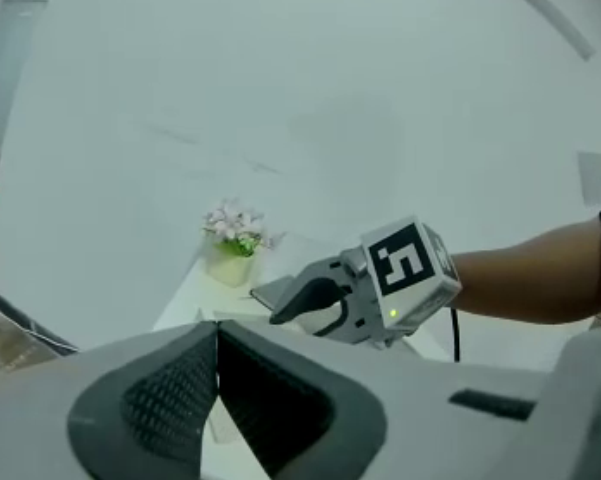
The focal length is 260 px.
**Question:** depth from camera for the point at [263, 230]
Roughly is fine.
**Answer:** About 63 cm

**Question:** depth from camera for the point at [215, 423]
Roughly is fine.
**Answer:** About 26 cm

**Question:** depth from camera for the point at [285, 270]
Roughly is fine.
**Answer:** About 83 cm

**Question:** depth from camera for the point at [215, 422]
Roughly is fine.
**Answer:** About 26 cm

